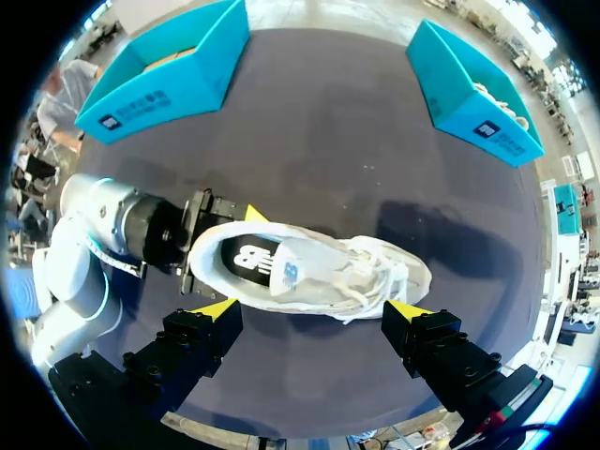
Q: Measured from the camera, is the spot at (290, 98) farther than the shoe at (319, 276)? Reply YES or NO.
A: YES
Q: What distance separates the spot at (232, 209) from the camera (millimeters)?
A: Around 224 mm.
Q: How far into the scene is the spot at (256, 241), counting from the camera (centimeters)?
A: Roughly 21.9 cm from the viewpoint.
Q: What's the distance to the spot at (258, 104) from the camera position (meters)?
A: I'd say 0.281 m.
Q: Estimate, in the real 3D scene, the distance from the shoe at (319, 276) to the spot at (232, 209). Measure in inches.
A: About 5.1 in.
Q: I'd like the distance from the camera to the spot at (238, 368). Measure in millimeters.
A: It's roughly 243 mm from the lens.
